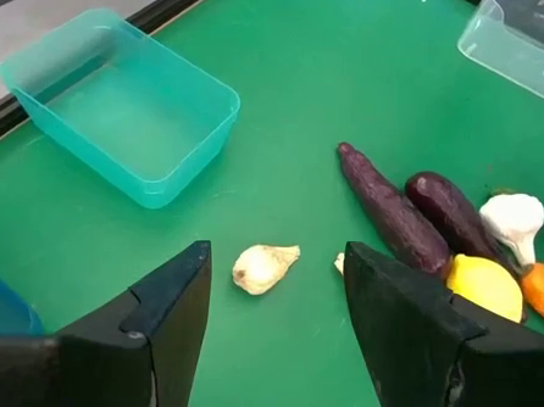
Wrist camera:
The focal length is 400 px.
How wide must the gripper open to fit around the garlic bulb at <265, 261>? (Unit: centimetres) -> 4.7
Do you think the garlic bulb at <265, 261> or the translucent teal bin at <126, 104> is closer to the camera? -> garlic bulb
